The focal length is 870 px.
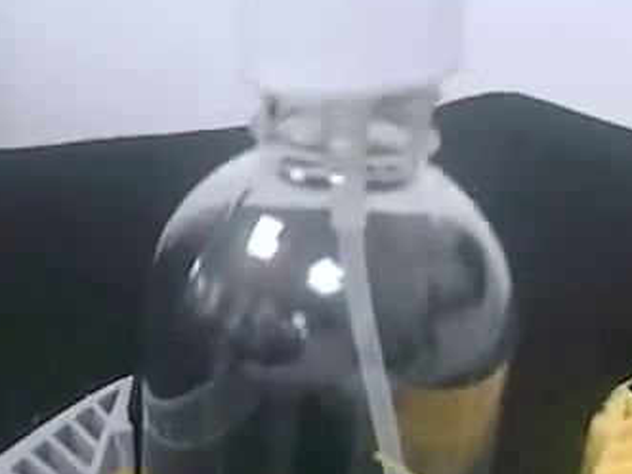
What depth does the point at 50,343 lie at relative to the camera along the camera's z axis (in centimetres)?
25.8

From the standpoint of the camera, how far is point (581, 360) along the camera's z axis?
0.303 metres

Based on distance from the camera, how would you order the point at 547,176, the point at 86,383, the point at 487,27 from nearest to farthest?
the point at 86,383, the point at 547,176, the point at 487,27

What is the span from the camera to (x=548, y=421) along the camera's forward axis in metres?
0.262

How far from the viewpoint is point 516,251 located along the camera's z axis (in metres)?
0.390

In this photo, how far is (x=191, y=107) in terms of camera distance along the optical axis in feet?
3.796

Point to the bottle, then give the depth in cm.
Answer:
(317, 369), 10.7 cm

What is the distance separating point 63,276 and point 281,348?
213mm

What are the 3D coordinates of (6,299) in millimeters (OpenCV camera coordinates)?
(-102, 21, 279)

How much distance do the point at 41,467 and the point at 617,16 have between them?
64.9 centimetres

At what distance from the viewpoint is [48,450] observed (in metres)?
0.107

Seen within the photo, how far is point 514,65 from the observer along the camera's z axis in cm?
72.6

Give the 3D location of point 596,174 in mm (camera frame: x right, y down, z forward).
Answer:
(161, -36, 520)

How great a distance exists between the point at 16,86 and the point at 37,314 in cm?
121.7

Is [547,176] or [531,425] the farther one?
[547,176]

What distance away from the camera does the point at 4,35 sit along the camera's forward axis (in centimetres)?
136.9

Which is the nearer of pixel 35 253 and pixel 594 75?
pixel 35 253

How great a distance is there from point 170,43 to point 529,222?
0.822 metres
